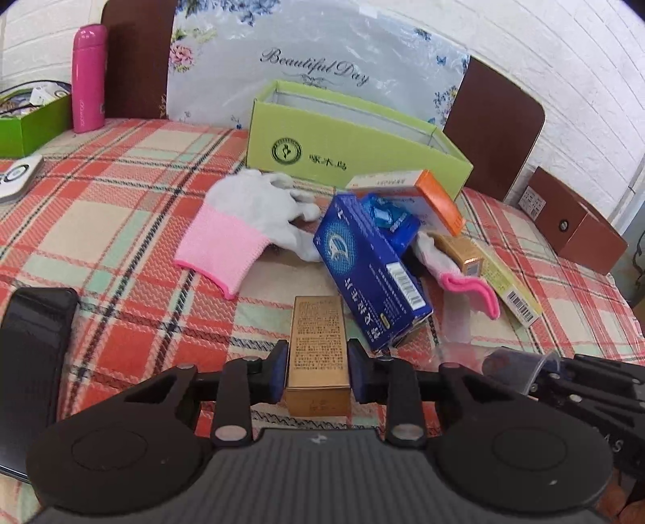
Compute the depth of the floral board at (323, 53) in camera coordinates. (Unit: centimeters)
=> 37.0
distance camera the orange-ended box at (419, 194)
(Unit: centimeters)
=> 22.0
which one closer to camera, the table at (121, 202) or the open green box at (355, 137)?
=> table
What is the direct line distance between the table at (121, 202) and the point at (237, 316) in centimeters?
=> 18.3
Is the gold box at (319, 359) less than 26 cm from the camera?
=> Yes
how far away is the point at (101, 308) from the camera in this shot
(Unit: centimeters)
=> 17.2
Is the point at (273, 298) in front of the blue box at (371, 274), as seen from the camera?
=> No
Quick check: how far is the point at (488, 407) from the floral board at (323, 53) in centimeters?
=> 48.4
